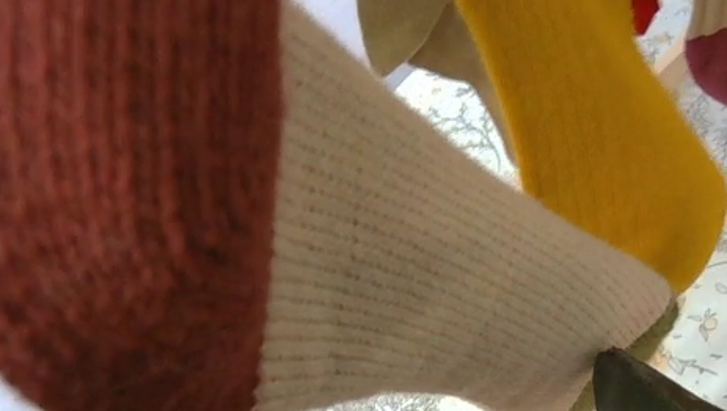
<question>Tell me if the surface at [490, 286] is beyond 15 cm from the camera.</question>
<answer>nope</answer>
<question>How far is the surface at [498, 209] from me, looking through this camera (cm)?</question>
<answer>9.5</answer>
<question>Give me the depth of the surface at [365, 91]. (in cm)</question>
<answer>7.5</answer>
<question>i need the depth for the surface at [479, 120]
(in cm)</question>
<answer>59.6</answer>
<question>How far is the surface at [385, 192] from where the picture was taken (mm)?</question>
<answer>80</answer>
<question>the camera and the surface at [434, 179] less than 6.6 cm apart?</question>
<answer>nope</answer>
